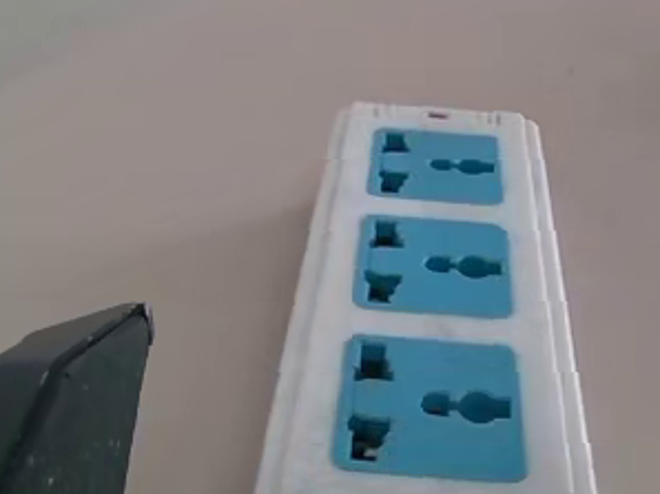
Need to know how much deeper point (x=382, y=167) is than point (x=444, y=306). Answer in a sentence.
That's about 1.6 inches.
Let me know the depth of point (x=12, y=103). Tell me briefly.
Maybe 12.0 inches.
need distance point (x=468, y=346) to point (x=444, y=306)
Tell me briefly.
Looks like 0.5 inches.
